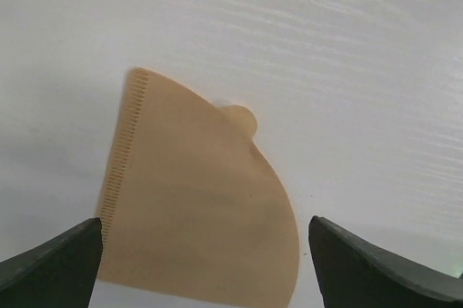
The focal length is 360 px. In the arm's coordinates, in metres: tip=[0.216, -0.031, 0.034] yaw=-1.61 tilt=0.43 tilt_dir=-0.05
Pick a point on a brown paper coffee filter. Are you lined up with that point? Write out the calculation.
Brown paper coffee filter: pixel (195, 212)
Where the gripper would land: (205, 196)
Offset right in the picture ~ -0.006 m
Offset up in the picture ~ -0.008 m
Picture right, in the arm's axes = (cos(yaw), sin(yaw)) = (cos(-1.61), sin(-1.61)) = (-0.039, -0.999)
Picture up, in the arm's axes = (-sin(yaw), cos(yaw)) = (0.999, -0.039)
Move = offset right * picture right + offset up * picture up = -0.006 * (-0.039, -0.999) + (-0.008) * (0.999, -0.039) = (-0.008, 0.006) m
Target = tip + move = (0.216, -0.031) + (-0.008, 0.006) = (0.208, -0.025) m
Distance to move = sqrt((-0.008)**2 + 0.006**2) = 0.010 m
Lined up (within 0.02 m)? 0.010 < 0.02, so yes
